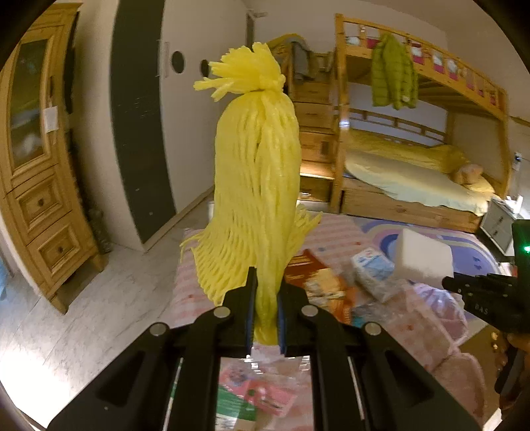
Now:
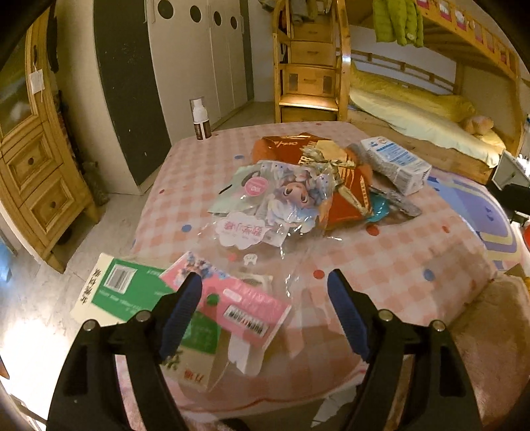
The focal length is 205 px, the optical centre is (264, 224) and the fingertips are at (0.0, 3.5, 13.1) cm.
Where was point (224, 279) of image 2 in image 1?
[257, 381]
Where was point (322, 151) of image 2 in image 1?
[321, 283]
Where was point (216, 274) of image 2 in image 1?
[252, 378]
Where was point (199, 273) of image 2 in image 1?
[240, 377]
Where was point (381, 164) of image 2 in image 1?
[365, 280]
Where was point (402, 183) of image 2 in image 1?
[379, 296]
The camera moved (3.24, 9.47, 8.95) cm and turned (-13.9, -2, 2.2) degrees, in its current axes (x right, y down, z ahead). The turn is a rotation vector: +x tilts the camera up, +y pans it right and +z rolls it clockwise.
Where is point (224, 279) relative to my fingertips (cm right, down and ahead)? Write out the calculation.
Same point in image 1: (257, 381)
Lens distortion: noticeable, but triangulation still works here
Corrected for the turn = (257, 381) rotated by (13.9, 2, -2.2) degrees = (269, 313)
Disparity in x = 269 - 224 = 45 px
Pixels from centre = 269 - 264 = 5 px
Depth = (focal length * move right - pixels from centre * move ahead) / disparity = (205 * 3.24 - 5 * 8.95) / 45 = (664.2 - 44.75) / 45 = 619.45 / 45 = 13.8 cm
Right of the camera ≈ -2.8 cm
Down from the camera ≈ 3.9 cm
Offset = (right, down, depth) - fingertips = (-2.8, 3.9, 13.8) - (0.0, 3.5, 13.1) = (-2.8, 0.4, 0.7) cm
Between the fingers? maybe
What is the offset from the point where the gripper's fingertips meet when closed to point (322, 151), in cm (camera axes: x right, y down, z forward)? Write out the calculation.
Same point in image 1: (321, 283)
Lens distortion: too large to triangulate
Depth by eye ≈ 21.2 cm
Right of the camera ≈ 6.5 cm
Down from the camera ≈ -8.2 cm
Offset = (right, down, depth) - fingertips = (6.5, -8.2, 21.2) - (0.0, 3.5, 13.1) = (6.5, -11.7, 8.1) cm
Between the fingers? no
